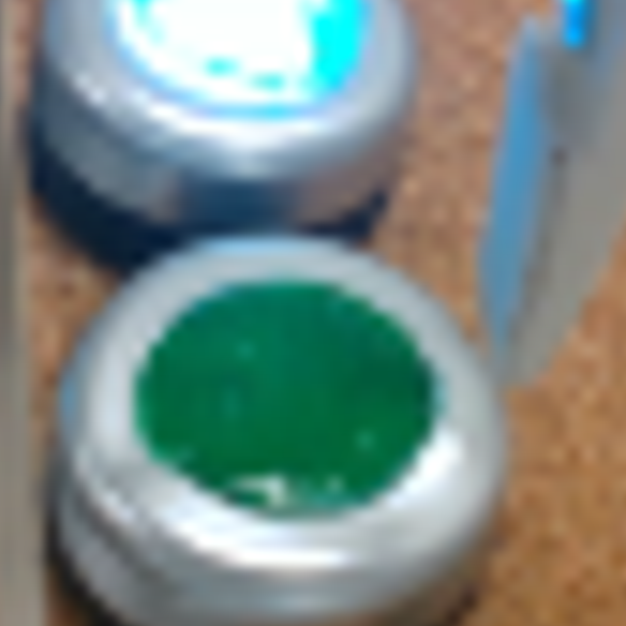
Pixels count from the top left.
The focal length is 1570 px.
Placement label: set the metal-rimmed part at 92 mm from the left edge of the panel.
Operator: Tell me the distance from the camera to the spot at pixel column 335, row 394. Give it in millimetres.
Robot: Looks like 227 mm.
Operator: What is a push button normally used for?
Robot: A push button is normally used to activate or switch a device or circuit when pressed.
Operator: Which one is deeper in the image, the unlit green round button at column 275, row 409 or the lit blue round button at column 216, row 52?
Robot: The lit blue round button, by depth.
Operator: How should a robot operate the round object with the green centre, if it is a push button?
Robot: It should press gently and squarely on the centre of the green face, then release it.
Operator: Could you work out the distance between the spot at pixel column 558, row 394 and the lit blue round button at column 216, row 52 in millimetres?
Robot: I'd say 86 mm.
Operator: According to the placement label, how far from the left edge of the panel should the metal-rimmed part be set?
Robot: The label states that the part should be set at 92 mm from the left edge of the panel.
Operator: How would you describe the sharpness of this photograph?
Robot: The photograph is blurry and lacks fine detail.
